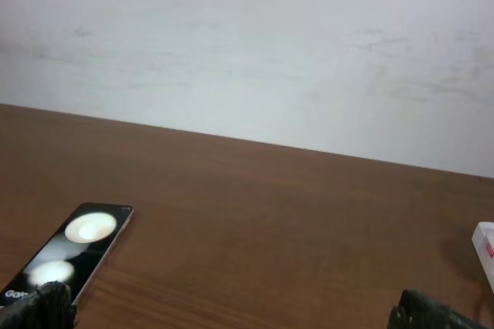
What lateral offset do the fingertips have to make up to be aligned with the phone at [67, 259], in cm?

left 17.4 cm

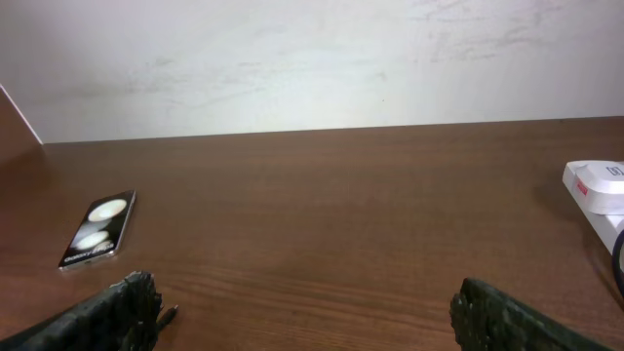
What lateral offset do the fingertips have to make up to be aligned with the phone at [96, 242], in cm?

left 29.0 cm

